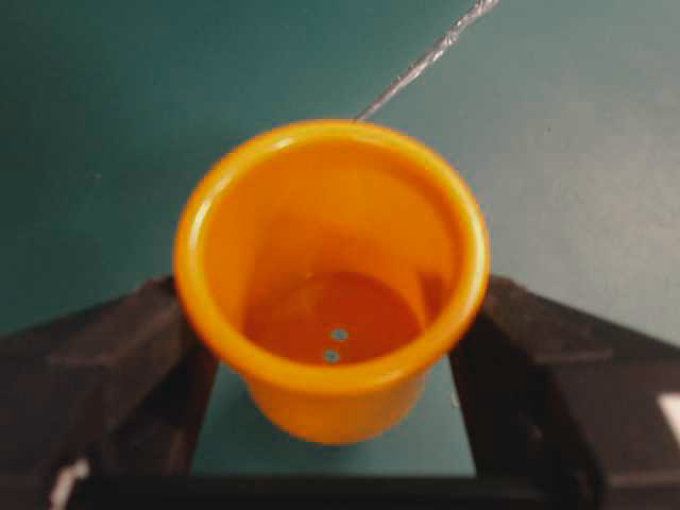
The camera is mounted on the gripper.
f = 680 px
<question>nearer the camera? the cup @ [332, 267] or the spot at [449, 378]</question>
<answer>The cup @ [332, 267]</answer>
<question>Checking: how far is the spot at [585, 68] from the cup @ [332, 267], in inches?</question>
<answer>6.4 inches</answer>
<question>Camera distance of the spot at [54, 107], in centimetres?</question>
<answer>25.6 centimetres</answer>
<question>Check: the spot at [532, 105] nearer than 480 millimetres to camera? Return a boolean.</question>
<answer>True</answer>
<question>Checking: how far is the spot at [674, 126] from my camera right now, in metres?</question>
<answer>0.246 metres</answer>
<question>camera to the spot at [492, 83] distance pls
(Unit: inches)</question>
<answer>10.2 inches</answer>
